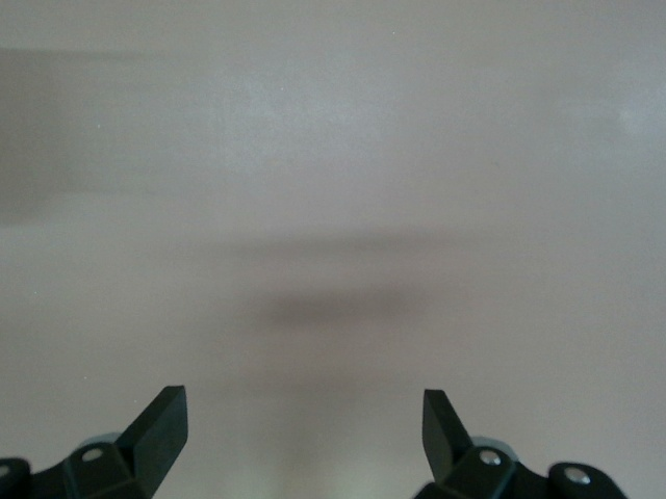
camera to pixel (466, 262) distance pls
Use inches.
22.7 inches.
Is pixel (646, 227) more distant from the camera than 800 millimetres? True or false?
False.
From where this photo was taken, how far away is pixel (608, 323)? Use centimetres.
60.9 centimetres.
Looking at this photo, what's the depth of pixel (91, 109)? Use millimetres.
510 millimetres.
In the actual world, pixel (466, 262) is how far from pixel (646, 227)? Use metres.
0.271 metres.
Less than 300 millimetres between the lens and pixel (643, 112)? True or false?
False.
